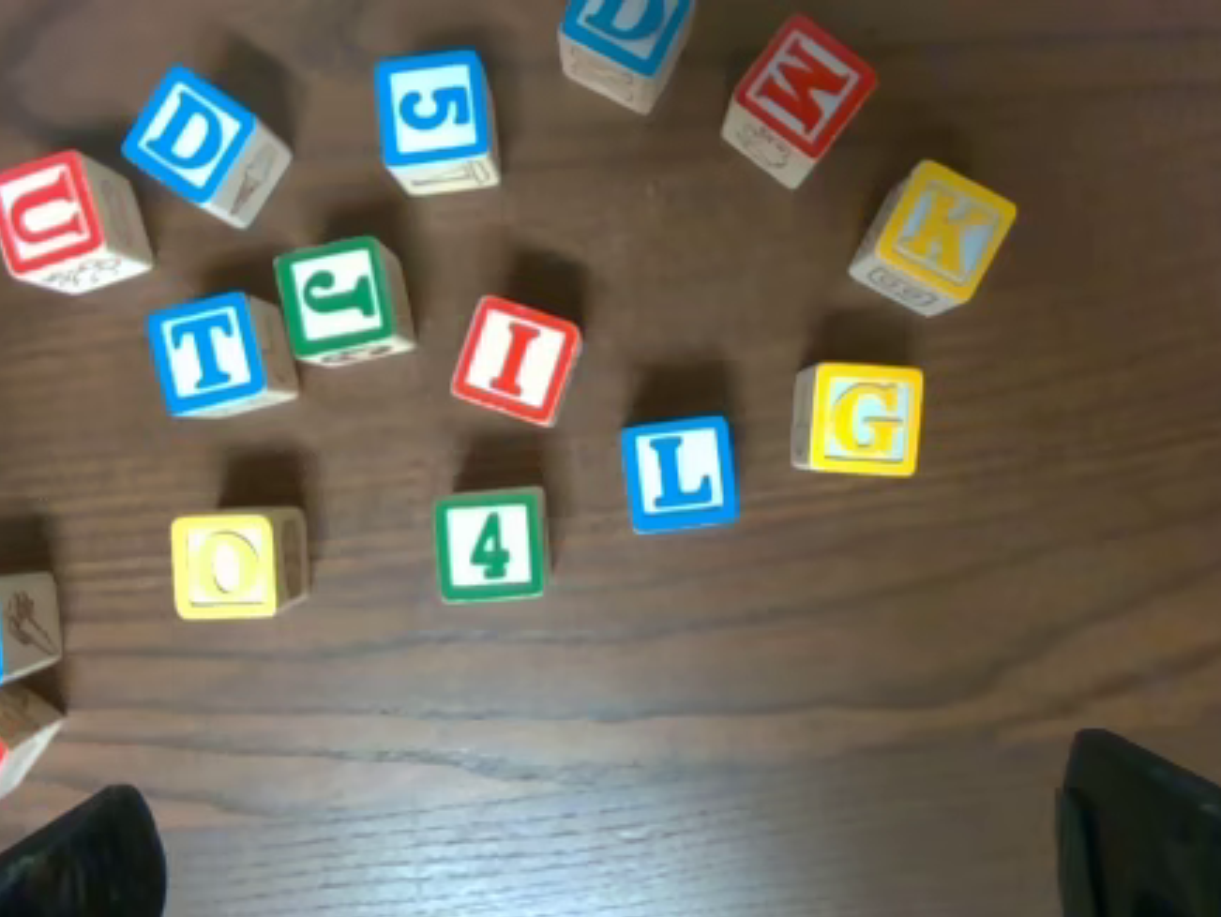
Prompt: Which is shorter in length in real life, the yellow block at (865, 395) or the cube at (66, 220)?
[A] the cube
[B] the yellow block
Response: [B] the yellow block

Prompt: Image question: is the yellow block at (865, 395) up or down from the cube at (66, 220)?
[A] up
[B] down
Response: [B] down

Prompt: The cube at (66, 220) is the target. Which way does the yellow block at (865, 395) have to move in the image to reach it, right or left?
[A] left
[B] right
Response: [A] left

